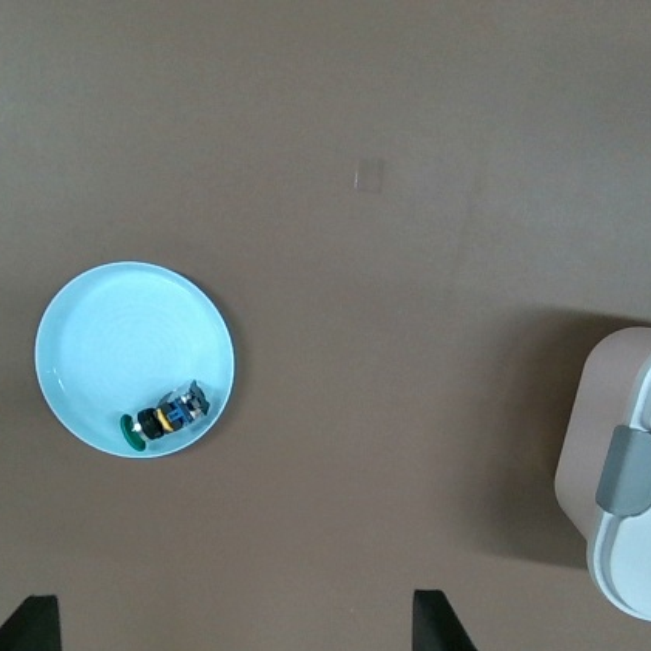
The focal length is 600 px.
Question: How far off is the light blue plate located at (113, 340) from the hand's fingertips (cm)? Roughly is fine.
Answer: It measures 44 cm.

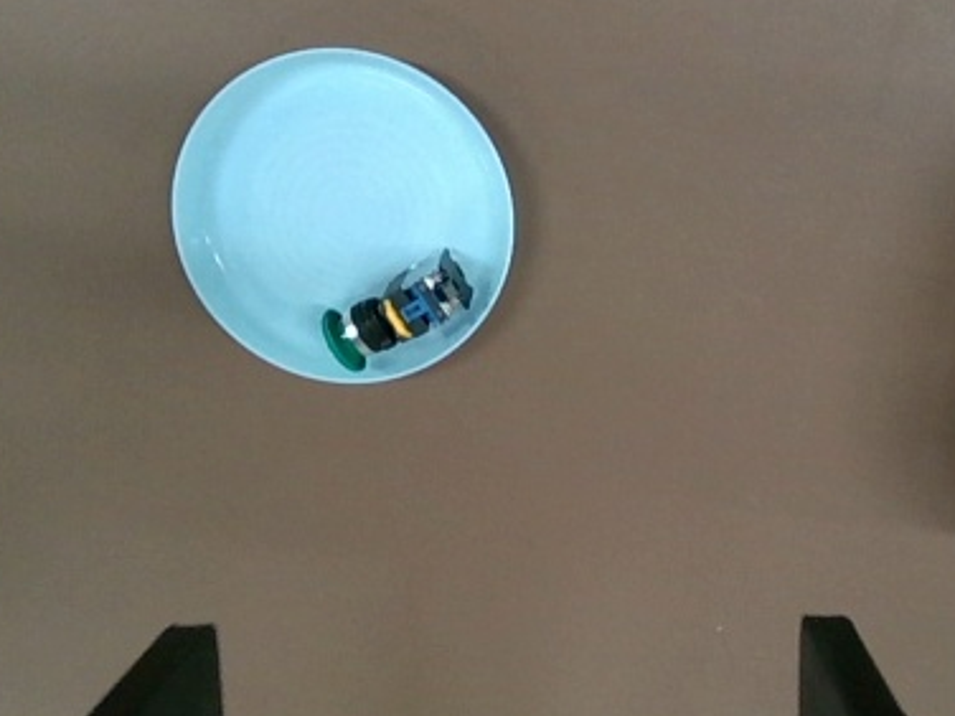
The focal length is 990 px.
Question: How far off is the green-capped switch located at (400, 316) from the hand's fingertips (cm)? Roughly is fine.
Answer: It measures 37 cm.

